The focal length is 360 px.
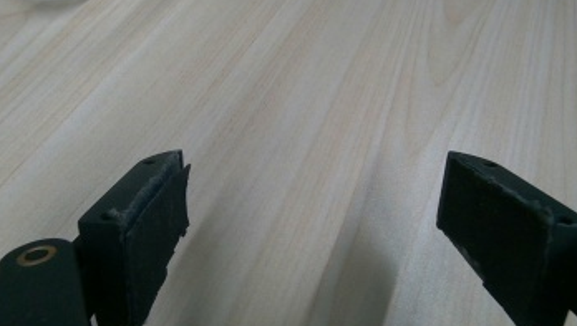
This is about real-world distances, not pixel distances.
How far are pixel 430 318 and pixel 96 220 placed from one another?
4.03 inches

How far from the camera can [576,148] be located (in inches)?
6.07

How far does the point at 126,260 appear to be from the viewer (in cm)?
6.4

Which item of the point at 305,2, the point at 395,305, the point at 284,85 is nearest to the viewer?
the point at 395,305

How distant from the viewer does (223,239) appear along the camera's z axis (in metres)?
0.117

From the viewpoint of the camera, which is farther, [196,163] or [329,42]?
[329,42]

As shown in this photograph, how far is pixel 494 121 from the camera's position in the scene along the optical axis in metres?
0.154

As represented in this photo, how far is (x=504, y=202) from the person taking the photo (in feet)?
0.237

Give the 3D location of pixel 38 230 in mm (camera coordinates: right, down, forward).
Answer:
(-77, 21, 110)

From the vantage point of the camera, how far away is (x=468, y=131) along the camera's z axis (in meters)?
0.150

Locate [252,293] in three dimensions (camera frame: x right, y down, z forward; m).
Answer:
(-0.011, 0.040, 0.111)

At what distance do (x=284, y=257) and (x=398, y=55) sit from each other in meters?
0.106

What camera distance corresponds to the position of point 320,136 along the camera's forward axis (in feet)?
0.456

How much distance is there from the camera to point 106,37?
5.71 inches

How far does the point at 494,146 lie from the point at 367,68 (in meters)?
0.062

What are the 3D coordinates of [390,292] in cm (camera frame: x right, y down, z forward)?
(3.3, 4.2, 11.7)

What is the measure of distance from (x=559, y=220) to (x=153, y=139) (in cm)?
11.7

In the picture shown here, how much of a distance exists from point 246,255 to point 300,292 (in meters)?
0.021

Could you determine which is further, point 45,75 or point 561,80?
point 561,80

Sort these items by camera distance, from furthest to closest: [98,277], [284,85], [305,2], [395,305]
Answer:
[305,2] > [284,85] > [395,305] > [98,277]

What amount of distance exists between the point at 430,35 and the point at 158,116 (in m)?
0.131

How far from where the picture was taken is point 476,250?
8.2 cm

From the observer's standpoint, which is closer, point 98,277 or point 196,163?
point 98,277
